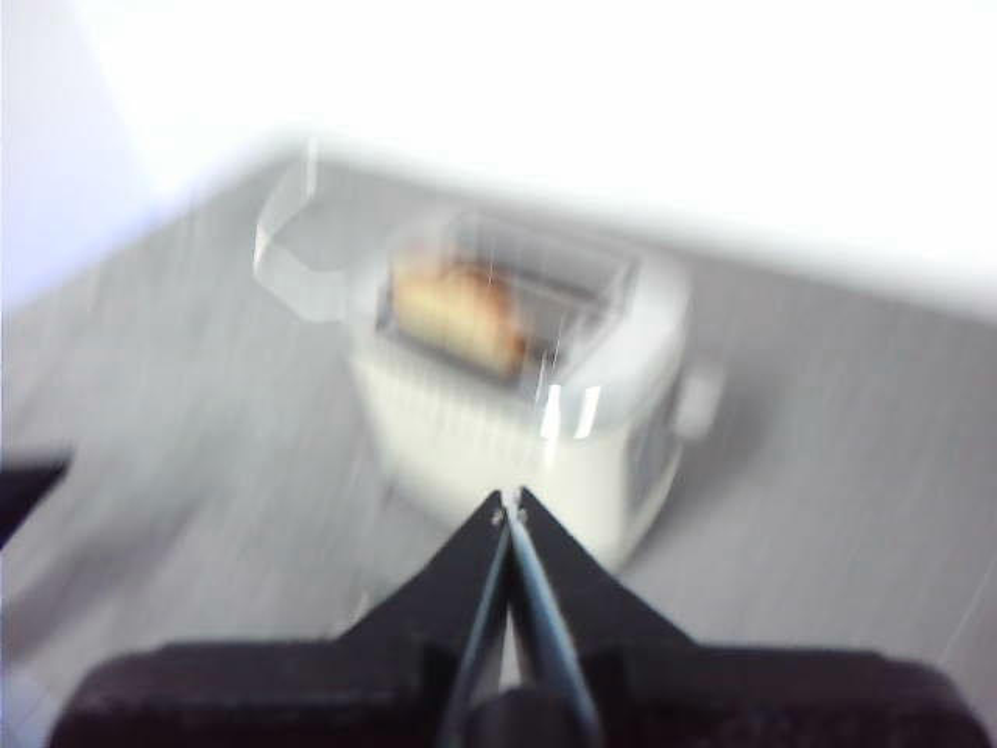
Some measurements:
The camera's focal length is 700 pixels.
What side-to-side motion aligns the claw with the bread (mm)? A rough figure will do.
Left by 44 mm.

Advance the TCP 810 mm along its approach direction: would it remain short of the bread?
No.

